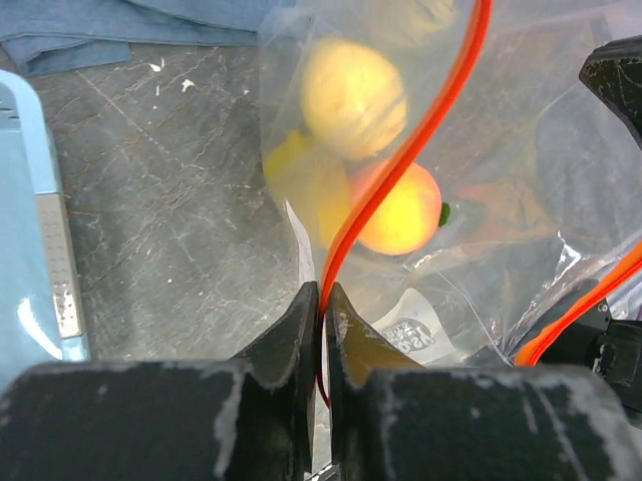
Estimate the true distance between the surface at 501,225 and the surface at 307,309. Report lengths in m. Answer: approx 0.365 m
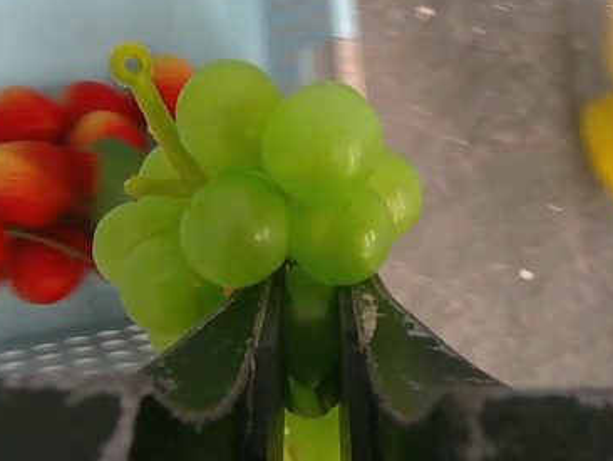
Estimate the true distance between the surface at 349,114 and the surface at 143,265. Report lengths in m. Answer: approx 0.052 m
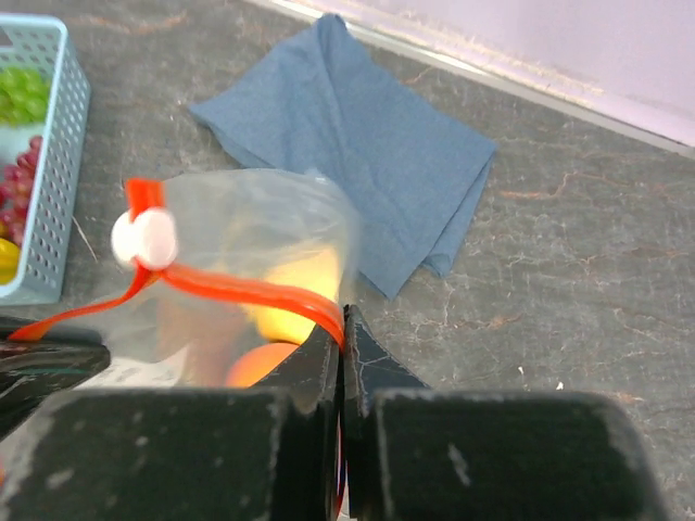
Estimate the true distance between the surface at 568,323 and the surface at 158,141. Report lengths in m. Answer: approx 0.523 m
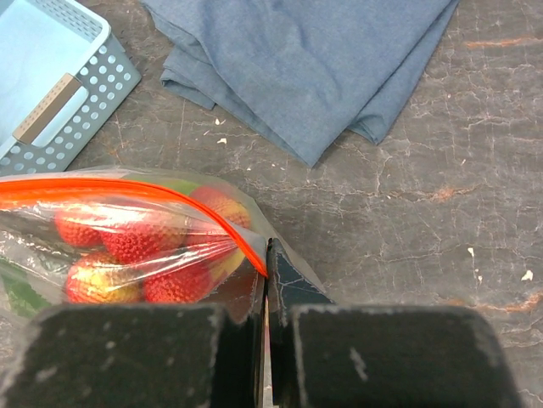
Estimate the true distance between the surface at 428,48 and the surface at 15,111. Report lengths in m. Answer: approx 0.500 m
